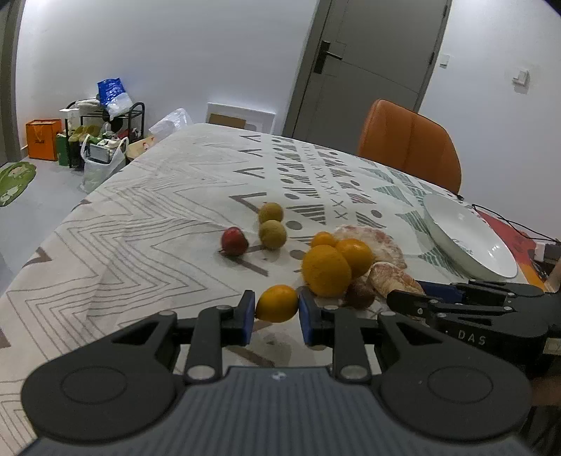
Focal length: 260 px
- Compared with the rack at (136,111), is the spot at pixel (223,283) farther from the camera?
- no
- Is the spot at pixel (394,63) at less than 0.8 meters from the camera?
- no
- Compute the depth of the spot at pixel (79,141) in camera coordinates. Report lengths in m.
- around 1.375 meters
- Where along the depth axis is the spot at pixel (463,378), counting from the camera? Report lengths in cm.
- around 4.7 centimeters
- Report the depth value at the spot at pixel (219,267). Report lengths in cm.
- around 20.7 centimeters
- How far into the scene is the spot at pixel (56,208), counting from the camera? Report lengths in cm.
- around 117.5 centimeters
